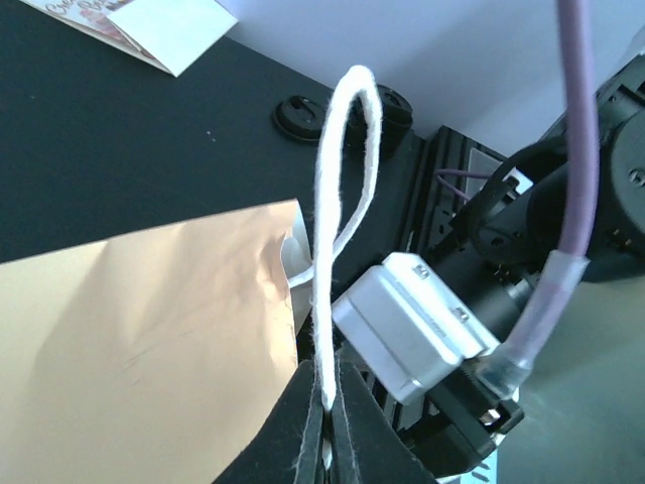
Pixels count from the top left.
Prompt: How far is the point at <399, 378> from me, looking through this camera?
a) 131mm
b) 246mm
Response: a) 131mm

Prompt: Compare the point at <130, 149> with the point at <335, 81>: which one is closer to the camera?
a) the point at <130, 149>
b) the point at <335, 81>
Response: a) the point at <130, 149>

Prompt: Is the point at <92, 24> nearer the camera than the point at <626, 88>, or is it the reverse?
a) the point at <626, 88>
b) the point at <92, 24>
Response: a) the point at <626, 88>

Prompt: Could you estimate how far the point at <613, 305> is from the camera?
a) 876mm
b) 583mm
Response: b) 583mm

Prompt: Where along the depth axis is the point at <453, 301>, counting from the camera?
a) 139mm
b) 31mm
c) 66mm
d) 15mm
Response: a) 139mm

